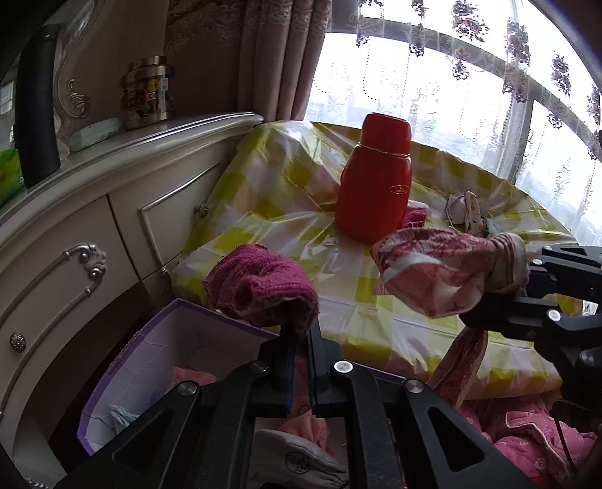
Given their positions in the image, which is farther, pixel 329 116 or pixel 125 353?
pixel 329 116

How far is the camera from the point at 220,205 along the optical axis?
0.367 meters

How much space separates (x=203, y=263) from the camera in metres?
0.294

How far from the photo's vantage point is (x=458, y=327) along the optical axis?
0.266m

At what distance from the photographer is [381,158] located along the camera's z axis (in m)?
0.328

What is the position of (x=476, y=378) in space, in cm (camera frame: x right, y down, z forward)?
(23.4, 15.5, 20.4)

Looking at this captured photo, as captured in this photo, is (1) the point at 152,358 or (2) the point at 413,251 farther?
(1) the point at 152,358

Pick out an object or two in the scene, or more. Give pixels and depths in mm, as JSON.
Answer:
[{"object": "magenta knit glove", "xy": [260, 292], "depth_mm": 78}, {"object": "purple-edged box", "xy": [124, 361], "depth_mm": 201}]

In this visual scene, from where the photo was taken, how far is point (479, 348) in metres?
0.086

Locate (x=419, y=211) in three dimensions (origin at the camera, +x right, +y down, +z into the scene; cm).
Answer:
(26.0, -10.2, 43.5)

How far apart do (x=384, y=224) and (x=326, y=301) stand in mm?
185

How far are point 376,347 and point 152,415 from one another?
24.1 centimetres

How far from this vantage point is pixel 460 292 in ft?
0.242

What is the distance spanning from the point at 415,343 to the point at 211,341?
0.281m

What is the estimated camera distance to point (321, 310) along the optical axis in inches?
11.04

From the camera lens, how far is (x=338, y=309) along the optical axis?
0.284 m

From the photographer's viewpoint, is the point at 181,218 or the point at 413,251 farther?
the point at 181,218

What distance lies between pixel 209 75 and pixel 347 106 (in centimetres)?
43.0
